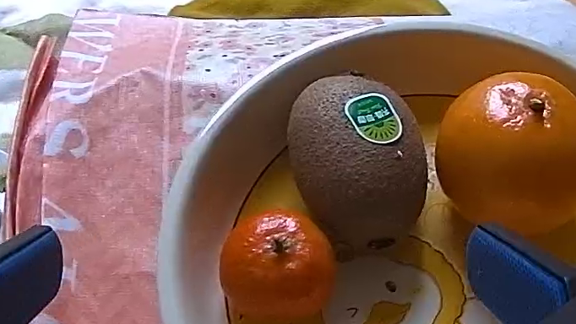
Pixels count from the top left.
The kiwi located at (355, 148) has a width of 46 mm.
